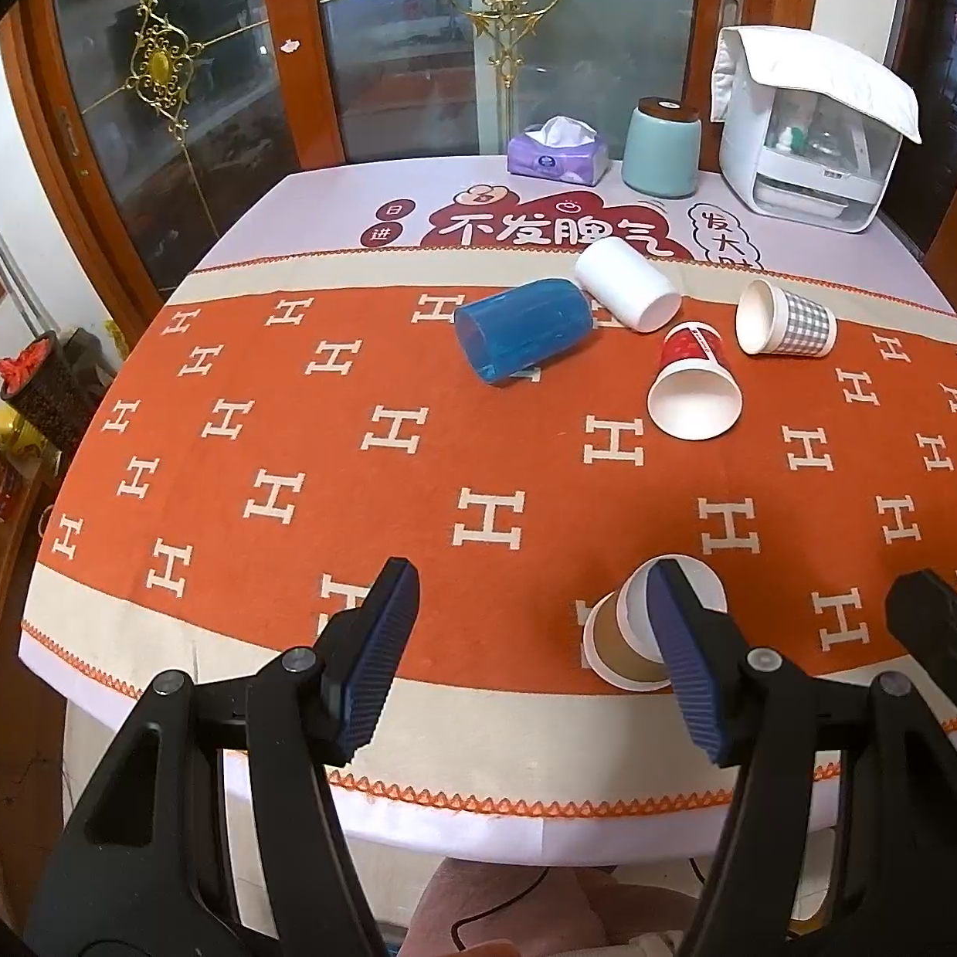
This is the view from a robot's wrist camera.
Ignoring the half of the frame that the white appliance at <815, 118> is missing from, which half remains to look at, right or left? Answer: right
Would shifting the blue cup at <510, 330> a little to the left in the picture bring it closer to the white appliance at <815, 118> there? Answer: no
